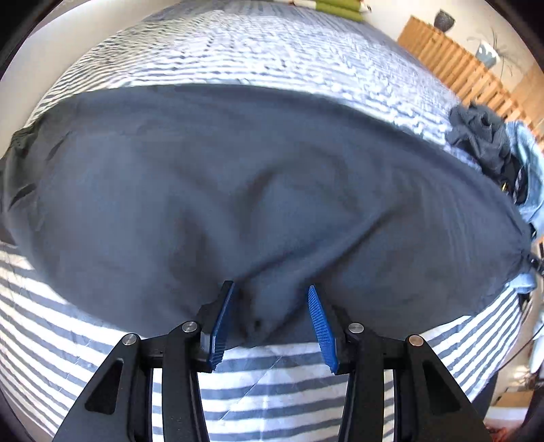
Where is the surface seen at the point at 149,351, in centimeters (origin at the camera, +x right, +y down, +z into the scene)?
(-4.8, 4.7, 6.0)

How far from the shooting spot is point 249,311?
0.137 m

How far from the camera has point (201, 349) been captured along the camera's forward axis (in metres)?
0.065

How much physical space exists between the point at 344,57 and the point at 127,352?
1.859 feet

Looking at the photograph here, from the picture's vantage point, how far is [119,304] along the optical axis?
0.121m

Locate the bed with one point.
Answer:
(272,391)

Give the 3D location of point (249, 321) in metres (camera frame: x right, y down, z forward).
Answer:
(-0.016, 0.064, 0.135)

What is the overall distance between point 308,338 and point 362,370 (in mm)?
92

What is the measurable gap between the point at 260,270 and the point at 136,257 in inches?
3.82

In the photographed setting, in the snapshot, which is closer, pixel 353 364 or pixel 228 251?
pixel 353 364

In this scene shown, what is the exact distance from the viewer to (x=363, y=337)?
0.224ft

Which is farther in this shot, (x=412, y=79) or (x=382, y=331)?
(x=412, y=79)

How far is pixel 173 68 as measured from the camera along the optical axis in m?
0.231

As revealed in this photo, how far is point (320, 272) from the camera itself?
15.2 cm

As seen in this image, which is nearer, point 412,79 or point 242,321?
point 242,321

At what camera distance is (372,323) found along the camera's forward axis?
0.146 meters

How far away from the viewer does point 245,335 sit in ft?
0.432

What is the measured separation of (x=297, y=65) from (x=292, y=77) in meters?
0.057
